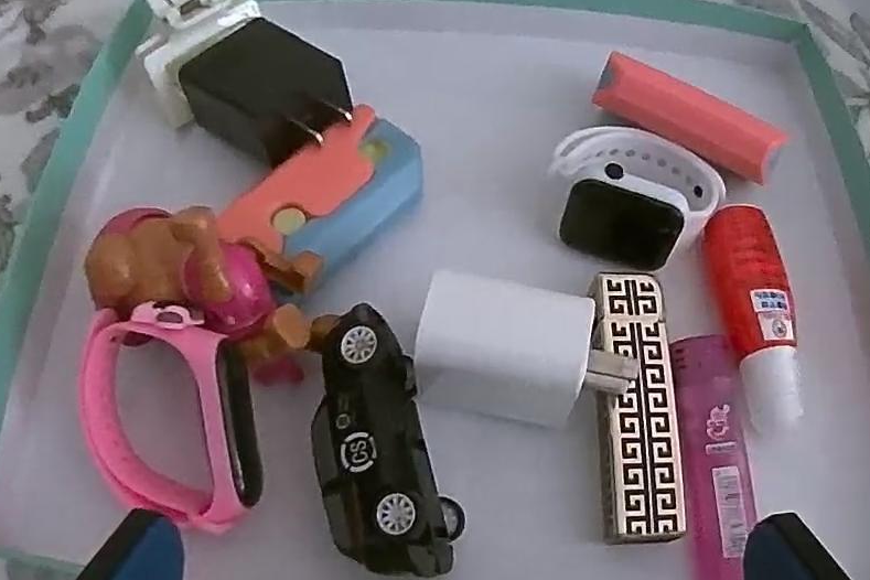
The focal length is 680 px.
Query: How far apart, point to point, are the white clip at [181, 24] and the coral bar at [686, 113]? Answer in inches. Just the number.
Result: 7.1
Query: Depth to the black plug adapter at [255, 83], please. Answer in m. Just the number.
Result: 0.215
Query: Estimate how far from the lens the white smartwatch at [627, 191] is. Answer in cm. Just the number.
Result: 19.8
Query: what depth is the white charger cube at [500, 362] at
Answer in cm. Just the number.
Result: 16.6
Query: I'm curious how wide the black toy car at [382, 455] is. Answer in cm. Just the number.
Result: 3.0
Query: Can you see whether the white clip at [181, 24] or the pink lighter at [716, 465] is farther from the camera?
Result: white clip
